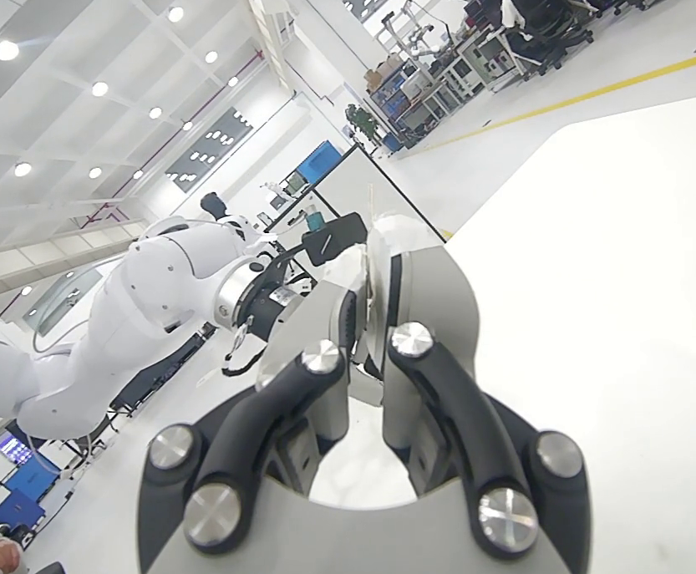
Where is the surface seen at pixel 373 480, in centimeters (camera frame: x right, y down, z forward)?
(2.5, 17.2, 36.9)

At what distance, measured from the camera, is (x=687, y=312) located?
246 millimetres

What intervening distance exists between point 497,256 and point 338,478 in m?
0.30

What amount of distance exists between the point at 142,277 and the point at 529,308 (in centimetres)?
37.1

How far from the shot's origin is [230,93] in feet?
18.16

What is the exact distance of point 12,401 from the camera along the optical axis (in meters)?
0.48

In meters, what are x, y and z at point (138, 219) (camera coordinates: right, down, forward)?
(-3.047, -0.968, 5.759)

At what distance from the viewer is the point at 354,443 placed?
436 mm

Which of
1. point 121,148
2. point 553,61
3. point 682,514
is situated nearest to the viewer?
point 682,514

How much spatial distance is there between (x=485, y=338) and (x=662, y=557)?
228mm

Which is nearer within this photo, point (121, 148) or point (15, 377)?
point (15, 377)

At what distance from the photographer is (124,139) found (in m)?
5.25

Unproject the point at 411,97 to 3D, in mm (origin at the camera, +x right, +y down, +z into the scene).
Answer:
(904, -2560, 5251)

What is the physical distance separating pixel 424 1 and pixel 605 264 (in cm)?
673.6

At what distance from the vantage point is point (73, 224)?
5.58 metres

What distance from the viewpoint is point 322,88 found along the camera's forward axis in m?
5.48

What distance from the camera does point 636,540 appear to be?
7.29 inches

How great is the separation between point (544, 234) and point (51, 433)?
2.126ft

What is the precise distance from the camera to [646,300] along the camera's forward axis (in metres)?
0.28

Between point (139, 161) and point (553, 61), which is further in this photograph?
point (139, 161)

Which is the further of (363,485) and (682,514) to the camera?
(363,485)

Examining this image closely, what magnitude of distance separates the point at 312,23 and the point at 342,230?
16.228 feet

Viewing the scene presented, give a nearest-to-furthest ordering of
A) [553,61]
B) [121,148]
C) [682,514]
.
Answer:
[682,514] → [553,61] → [121,148]
